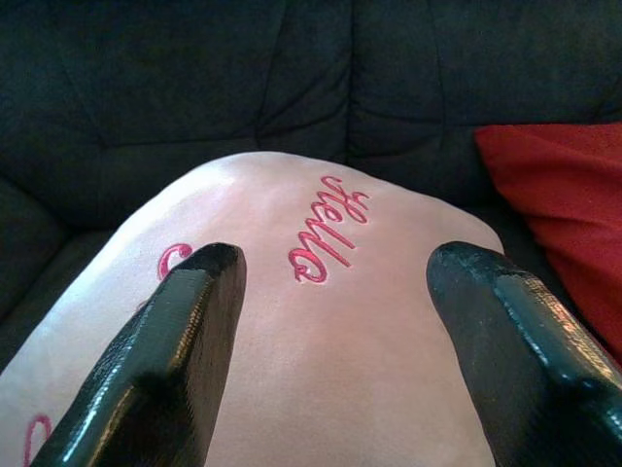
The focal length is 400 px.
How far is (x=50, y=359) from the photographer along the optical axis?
22.4 cm

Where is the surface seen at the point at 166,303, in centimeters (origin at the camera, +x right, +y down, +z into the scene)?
(-2.6, 1.2, 6.7)

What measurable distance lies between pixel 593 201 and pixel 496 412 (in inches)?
17.92

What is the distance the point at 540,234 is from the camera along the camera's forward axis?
0.467 m

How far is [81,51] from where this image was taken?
500 mm

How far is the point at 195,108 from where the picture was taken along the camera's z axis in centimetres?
53.0

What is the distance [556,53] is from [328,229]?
1.542 ft

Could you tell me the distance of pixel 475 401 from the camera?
0.082 metres

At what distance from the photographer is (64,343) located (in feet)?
0.747

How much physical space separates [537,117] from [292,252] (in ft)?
1.563

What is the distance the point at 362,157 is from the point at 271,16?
0.756ft

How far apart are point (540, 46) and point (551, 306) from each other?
600mm

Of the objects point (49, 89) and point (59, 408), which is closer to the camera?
point (59, 408)

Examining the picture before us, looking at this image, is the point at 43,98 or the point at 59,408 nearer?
the point at 59,408

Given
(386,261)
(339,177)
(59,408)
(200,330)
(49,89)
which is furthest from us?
(49,89)

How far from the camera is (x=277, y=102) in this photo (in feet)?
1.788

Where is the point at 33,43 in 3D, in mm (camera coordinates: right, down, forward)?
(-363, -240, 495)

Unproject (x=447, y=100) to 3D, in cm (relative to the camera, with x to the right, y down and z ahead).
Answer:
(18.6, -18.4, 55.1)

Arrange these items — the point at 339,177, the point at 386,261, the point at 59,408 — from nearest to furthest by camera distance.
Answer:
the point at 59,408 → the point at 386,261 → the point at 339,177

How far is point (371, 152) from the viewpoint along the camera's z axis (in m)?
0.587

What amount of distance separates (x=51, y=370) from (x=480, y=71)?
578 mm

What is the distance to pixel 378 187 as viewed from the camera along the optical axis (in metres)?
0.382

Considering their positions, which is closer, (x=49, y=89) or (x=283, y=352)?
(x=283, y=352)
